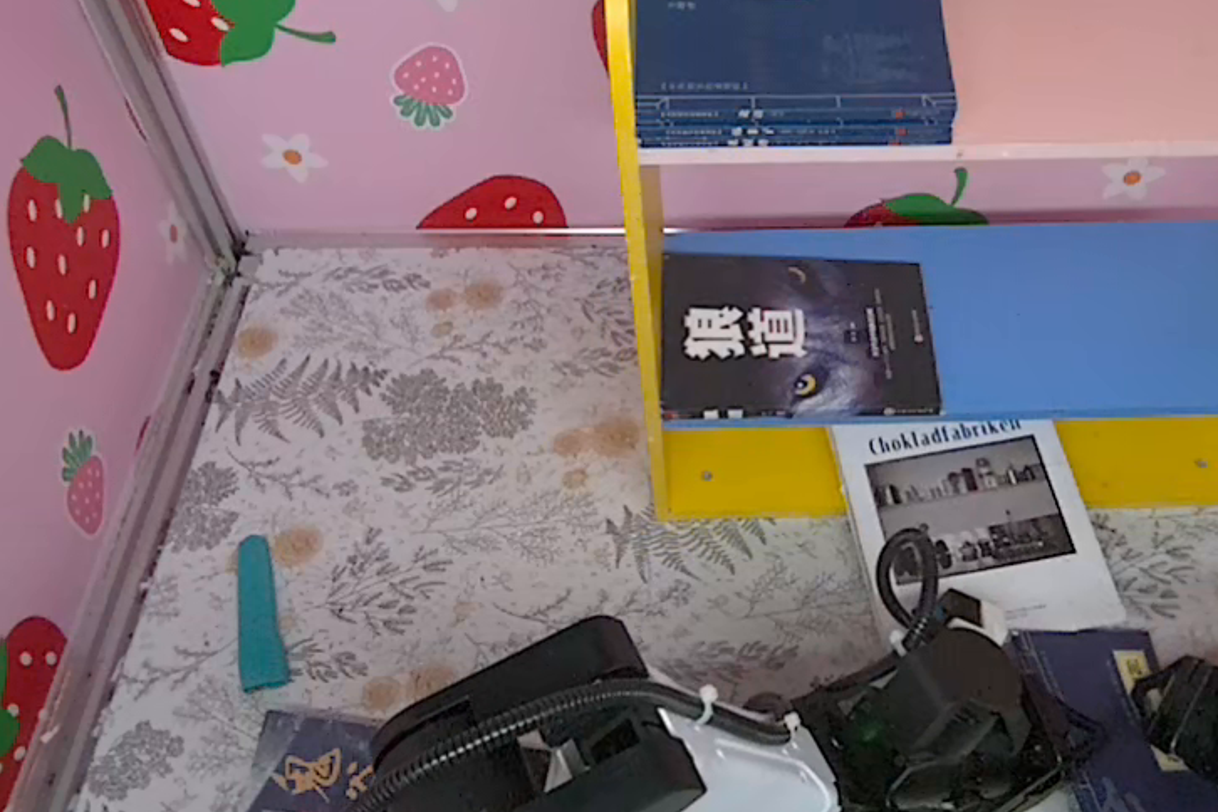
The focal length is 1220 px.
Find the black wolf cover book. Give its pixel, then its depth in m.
(749, 336), 0.954 m
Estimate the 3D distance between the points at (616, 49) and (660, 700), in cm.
34.7
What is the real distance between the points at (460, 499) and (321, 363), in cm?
21.2
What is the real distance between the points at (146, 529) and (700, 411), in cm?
52.3
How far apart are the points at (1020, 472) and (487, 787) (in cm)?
60.9
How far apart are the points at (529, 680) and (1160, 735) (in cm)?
47.6
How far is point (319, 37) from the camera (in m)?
1.10
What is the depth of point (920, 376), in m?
0.94
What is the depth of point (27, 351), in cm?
96.1
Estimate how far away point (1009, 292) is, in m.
1.00
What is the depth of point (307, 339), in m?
1.17
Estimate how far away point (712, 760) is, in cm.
56.0
